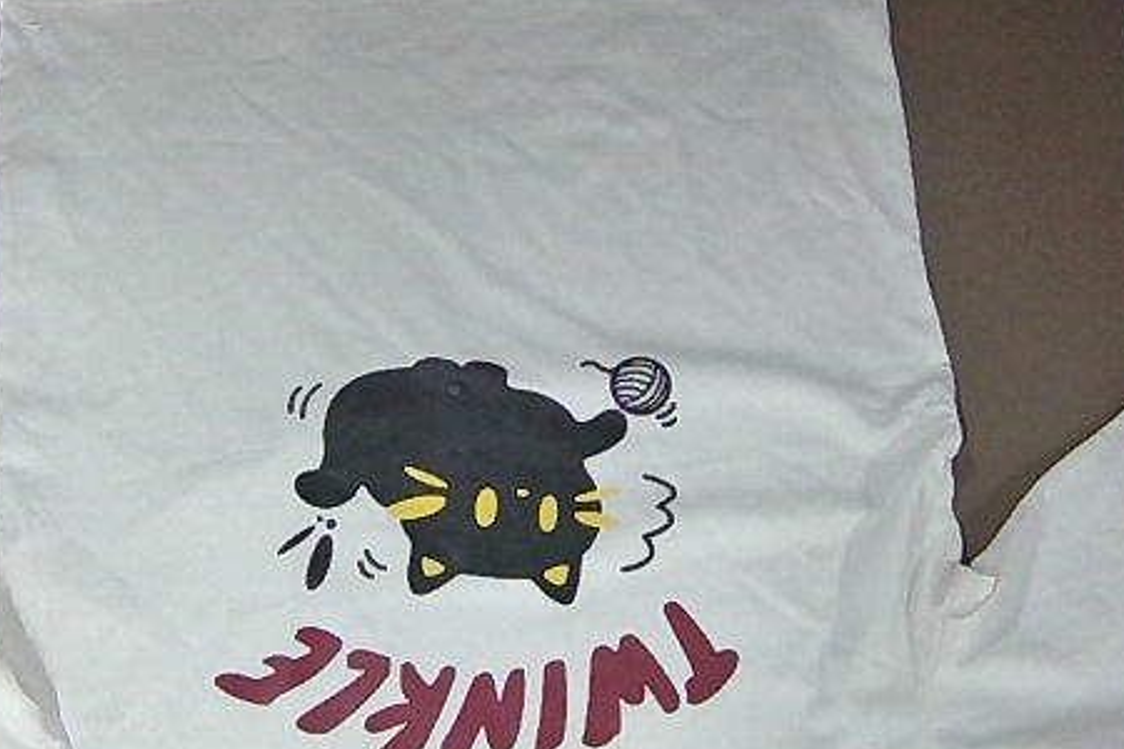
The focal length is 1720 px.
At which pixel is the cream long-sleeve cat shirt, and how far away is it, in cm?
(493, 695), 81.1 cm
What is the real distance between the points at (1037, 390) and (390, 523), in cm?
33.9
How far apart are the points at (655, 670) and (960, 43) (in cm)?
40.9
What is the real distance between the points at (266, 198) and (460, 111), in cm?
11.7
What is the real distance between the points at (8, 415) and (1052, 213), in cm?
55.6
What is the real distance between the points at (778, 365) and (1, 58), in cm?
45.4
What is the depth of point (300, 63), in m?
0.955
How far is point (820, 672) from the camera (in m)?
0.816
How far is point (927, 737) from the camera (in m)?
0.803
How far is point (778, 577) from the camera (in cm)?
84.2
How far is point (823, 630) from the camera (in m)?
0.825
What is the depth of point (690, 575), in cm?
83.9
